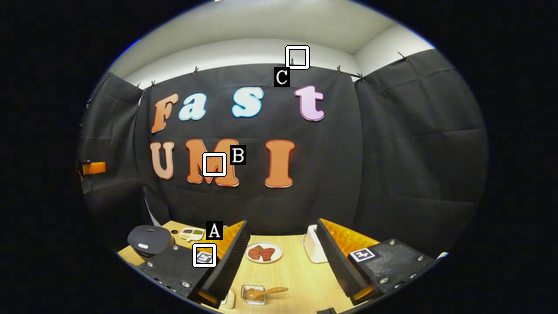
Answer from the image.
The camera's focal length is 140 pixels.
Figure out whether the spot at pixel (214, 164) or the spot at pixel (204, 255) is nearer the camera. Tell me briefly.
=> Closer: the spot at pixel (204, 255)
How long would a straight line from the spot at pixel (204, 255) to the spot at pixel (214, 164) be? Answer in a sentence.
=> I'd say 80.8 cm.
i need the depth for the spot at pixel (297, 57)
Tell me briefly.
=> 82.4 cm from the camera.
